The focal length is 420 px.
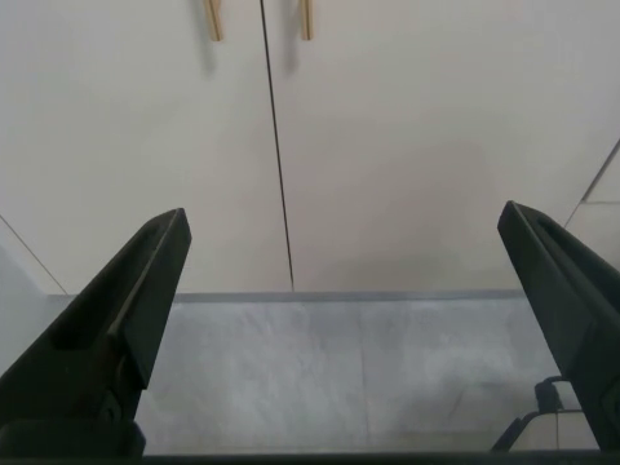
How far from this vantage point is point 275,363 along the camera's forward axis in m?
0.714

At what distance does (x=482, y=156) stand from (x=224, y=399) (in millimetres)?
525

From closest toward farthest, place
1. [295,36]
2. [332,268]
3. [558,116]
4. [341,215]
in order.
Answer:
1. [295,36]
2. [558,116]
3. [341,215]
4. [332,268]

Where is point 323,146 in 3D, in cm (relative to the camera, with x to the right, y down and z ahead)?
(1.4, -9.5, 46.9)

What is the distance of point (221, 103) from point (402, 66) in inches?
7.08

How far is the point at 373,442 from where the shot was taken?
64.3cm

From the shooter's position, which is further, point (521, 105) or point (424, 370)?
point (424, 370)

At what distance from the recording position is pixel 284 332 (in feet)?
2.452

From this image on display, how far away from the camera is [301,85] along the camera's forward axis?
414mm

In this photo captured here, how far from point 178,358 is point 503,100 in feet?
2.018

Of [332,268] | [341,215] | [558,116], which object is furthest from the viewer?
[332,268]

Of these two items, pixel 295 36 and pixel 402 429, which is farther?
pixel 402 429

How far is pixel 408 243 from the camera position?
23.41 inches

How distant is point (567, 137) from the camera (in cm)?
46.5

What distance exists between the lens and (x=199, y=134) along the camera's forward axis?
456 millimetres

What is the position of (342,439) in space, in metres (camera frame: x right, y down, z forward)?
(0.050, 0.316, 0.642)

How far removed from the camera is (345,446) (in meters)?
0.650

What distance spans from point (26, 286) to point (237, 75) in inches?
19.72

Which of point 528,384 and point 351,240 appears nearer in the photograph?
point 351,240

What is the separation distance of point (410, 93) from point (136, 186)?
12.96 inches

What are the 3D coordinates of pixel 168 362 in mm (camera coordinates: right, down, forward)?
(-238, 218, 713)

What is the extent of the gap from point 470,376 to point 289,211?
426mm

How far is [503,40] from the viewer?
15.15 inches
